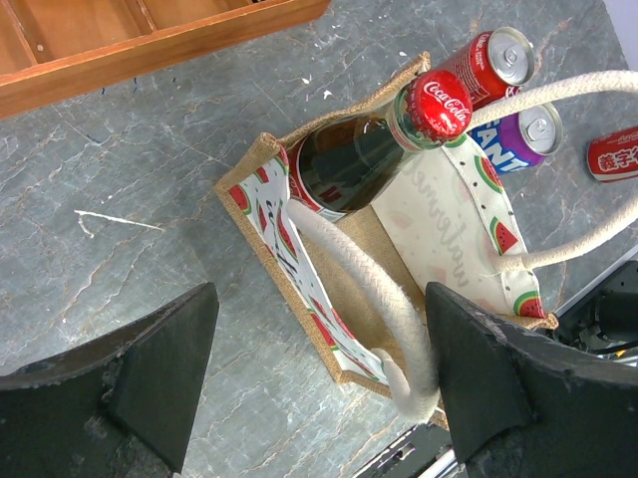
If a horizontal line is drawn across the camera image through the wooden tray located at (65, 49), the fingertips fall below it.
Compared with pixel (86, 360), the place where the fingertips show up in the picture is higher.
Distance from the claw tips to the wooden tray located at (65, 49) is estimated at 0.316 m.
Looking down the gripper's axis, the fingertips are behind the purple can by 0.202 m.
